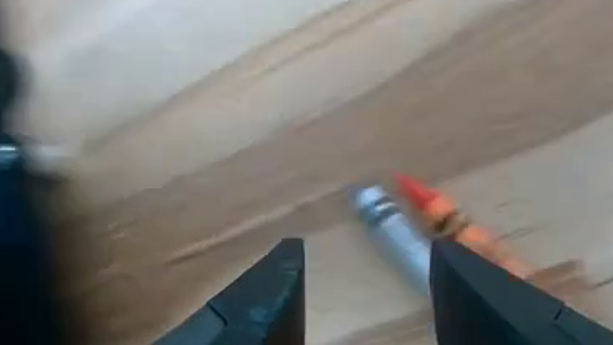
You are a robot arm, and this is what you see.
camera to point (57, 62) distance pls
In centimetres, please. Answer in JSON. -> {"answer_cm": 22.3}
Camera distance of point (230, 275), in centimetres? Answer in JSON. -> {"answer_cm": 18.0}
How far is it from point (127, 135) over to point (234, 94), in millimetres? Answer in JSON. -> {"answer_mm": 47}
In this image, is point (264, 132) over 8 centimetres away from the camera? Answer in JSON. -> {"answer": true}
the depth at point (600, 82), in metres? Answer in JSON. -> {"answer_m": 0.141}
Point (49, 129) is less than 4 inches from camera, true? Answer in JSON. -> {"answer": false}
